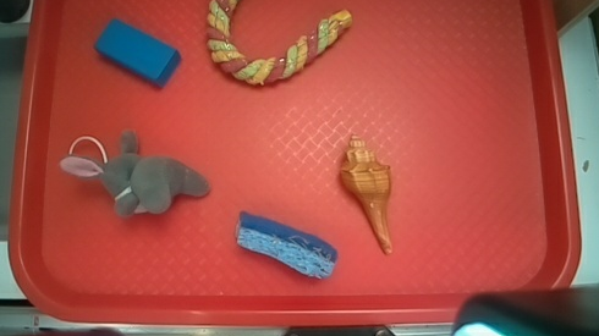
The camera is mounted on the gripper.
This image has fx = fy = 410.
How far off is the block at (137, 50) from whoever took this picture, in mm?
I'd estimate 297 millimetres.
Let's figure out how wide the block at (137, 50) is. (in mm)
I'd estimate 30 millimetres.
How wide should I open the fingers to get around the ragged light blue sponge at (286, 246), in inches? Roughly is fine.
Just about 1 inch.
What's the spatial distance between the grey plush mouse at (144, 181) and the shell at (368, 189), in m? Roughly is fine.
About 0.15 metres apart.
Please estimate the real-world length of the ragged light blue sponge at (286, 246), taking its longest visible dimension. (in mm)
I'd put the ragged light blue sponge at (286, 246) at 70 millimetres.
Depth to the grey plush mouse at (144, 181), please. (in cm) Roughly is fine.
Roughly 26 centimetres from the viewpoint.
